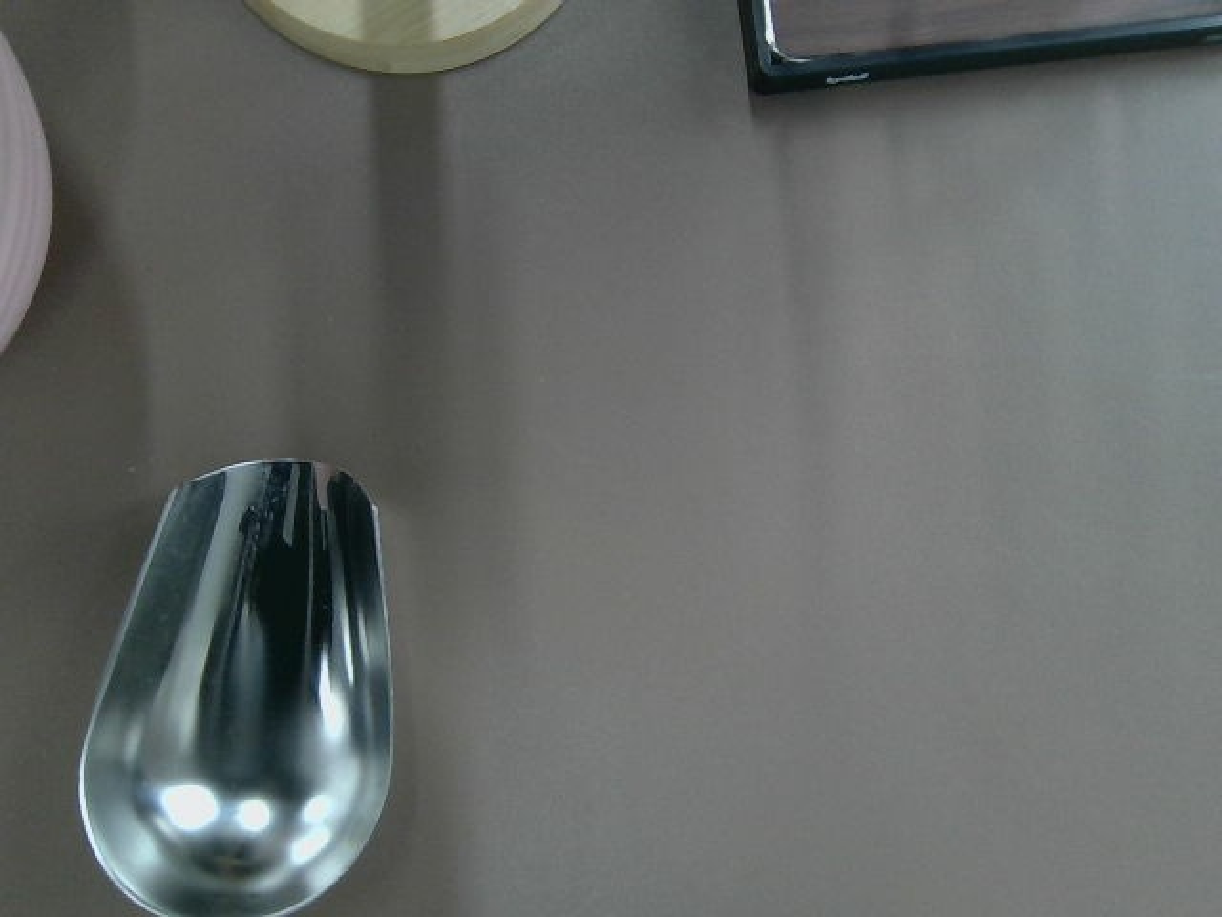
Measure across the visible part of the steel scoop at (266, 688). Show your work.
True size ≈ 9.1 cm
Edges: (100, 688), (392, 688)
Size in pixels = 392 − 100 = 292 px
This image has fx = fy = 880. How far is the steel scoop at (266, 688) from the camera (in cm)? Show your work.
Depth = focal length × true size ÷ size in pixels = 880 × 9.1 ÷ 292 = 27.4 cm
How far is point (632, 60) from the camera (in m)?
0.323
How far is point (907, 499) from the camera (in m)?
0.328
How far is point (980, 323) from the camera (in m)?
0.329
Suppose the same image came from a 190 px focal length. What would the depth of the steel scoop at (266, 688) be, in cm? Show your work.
Depth = focal length × true size ÷ size in pixels = 190 × 9.1 ÷ 292 = 5.9 cm
